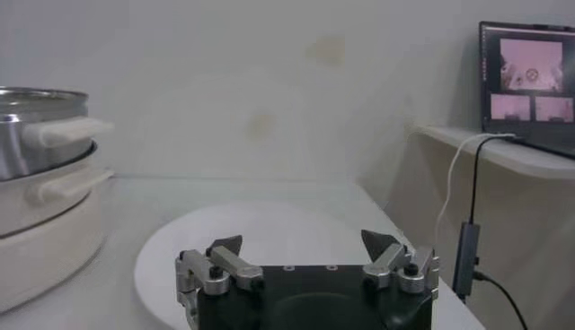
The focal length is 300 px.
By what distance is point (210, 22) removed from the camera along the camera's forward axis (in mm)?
652

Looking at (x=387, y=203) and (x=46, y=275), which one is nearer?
(x=46, y=275)

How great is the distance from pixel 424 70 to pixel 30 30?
0.889 meters

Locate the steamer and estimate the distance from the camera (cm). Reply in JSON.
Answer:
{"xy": [40, 125], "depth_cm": 30.4}

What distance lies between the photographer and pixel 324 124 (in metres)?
0.738

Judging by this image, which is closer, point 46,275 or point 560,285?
point 46,275

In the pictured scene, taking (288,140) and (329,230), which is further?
(288,140)

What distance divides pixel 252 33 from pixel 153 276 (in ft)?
1.766

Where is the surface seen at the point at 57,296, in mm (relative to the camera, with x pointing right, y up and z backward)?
(-275, -151, -349)

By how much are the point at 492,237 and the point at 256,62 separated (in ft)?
2.619

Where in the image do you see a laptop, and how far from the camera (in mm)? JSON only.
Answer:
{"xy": [525, 77], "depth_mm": 701}

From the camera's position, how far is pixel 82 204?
1.276 ft

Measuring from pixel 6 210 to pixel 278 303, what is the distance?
324 mm

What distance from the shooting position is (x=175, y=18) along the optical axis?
0.644 metres

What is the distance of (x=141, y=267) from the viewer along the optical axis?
1.196 ft

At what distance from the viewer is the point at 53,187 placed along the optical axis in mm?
312

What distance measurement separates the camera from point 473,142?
0.564 metres

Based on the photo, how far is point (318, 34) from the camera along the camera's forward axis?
0.681 metres

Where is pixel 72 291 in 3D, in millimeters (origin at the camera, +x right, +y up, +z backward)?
(-264, -149, -357)
